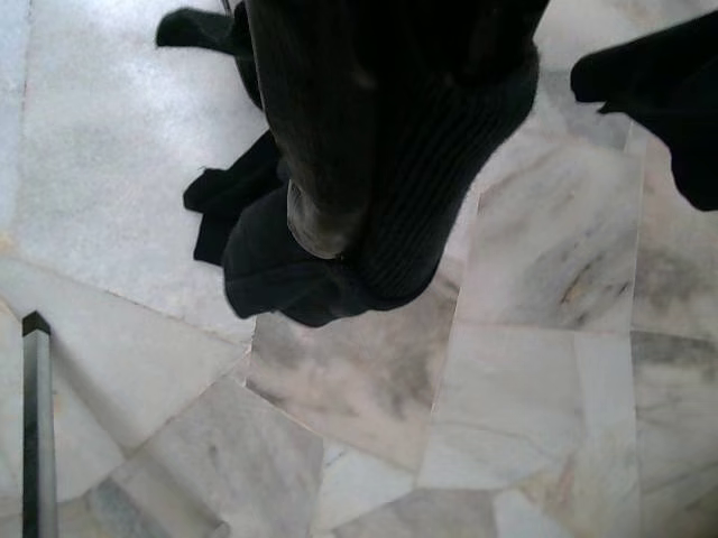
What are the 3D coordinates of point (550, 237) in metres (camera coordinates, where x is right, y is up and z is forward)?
(0.312, 0.059, 0.738)

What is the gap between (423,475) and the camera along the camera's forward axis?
76.8 centimetres

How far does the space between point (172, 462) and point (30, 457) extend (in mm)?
237

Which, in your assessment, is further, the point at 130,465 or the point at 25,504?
the point at 130,465

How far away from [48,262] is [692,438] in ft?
3.795

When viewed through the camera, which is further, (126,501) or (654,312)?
(654,312)

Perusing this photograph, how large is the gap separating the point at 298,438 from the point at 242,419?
93 millimetres

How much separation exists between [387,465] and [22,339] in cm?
56.2

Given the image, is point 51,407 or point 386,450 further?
point 386,450

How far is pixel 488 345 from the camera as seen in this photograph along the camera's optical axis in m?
0.749

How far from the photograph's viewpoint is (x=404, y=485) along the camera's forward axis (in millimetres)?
762

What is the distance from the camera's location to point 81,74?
563mm

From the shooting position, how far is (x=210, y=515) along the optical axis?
692 millimetres

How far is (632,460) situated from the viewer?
2.844ft

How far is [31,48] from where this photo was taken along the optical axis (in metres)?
0.548

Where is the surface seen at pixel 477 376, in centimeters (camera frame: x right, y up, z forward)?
(19.8, -17.1, 75.4)

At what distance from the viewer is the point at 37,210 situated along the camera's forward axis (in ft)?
1.886
